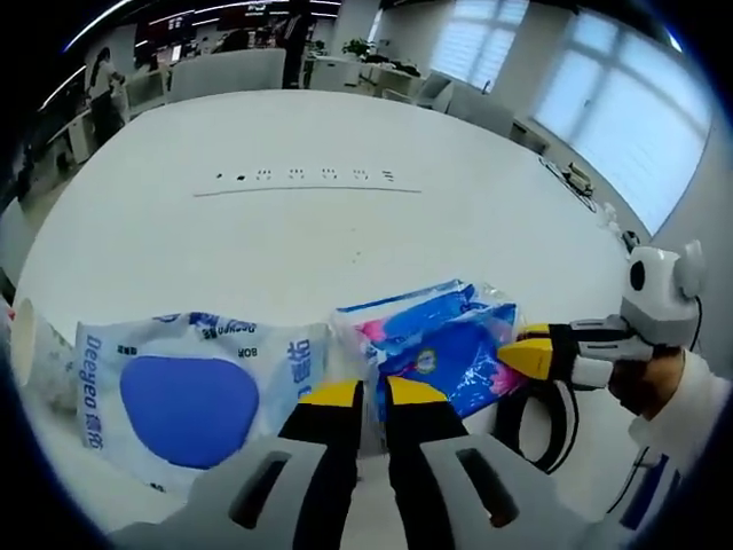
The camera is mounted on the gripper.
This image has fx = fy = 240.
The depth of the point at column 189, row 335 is 12.9 centimeters.
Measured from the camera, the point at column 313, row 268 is 19.9 centimeters away.
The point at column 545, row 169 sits 81.9 centimeters from the camera.
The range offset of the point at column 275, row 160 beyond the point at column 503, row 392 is 13.4 centimeters.
